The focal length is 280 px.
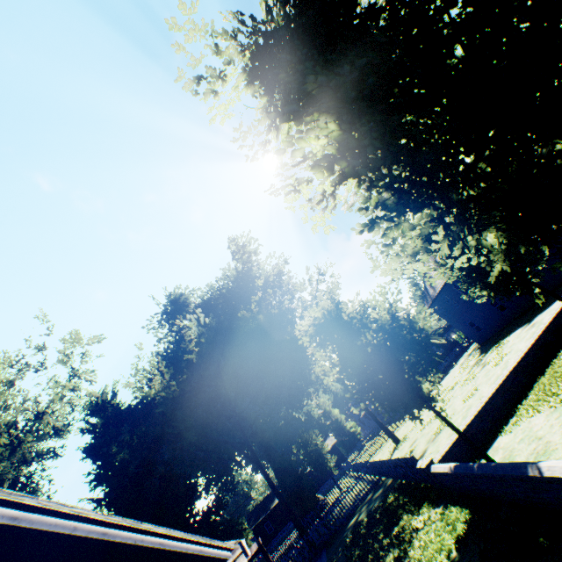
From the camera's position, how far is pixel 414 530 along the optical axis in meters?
9.51

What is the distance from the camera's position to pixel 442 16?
238 cm

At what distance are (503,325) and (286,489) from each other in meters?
26.5

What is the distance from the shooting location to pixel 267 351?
29.6 meters

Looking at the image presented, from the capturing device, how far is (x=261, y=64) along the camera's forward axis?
4.34 m

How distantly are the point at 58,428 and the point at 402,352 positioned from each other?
31.2 meters

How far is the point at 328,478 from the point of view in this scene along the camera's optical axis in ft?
168

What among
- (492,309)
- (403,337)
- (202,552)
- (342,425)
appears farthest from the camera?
(342,425)

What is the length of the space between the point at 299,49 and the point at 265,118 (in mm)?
1033

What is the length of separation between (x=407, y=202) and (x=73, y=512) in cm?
517

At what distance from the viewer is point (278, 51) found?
13.0ft

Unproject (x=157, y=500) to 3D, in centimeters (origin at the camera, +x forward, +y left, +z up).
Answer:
(2838, 1246, -2212)

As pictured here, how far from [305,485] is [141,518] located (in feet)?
52.0

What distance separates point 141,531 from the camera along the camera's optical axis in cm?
373

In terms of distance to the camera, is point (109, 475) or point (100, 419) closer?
point (109, 475)

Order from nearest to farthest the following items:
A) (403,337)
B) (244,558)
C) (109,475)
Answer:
(244,558) → (403,337) → (109,475)

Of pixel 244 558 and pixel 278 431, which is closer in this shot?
pixel 244 558

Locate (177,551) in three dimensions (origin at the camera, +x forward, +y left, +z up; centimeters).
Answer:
(420, 154, -403)

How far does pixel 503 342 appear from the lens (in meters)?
22.1

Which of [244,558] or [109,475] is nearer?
[244,558]

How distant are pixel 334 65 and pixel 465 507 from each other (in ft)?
36.2

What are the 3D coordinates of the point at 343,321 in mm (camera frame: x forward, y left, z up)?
(11305, -2526, -1643)

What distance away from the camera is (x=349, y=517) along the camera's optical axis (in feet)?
62.6
